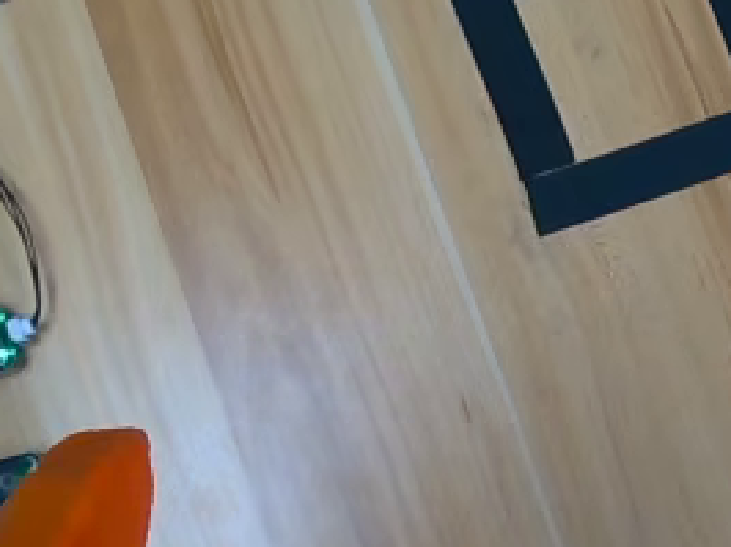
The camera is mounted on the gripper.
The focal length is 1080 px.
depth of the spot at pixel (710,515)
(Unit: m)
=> 0.347 m
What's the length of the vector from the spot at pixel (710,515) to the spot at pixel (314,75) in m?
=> 0.199 m
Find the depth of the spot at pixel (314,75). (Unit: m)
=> 0.378 m
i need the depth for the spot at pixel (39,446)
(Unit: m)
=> 0.362 m
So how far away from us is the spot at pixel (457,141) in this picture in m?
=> 0.372 m
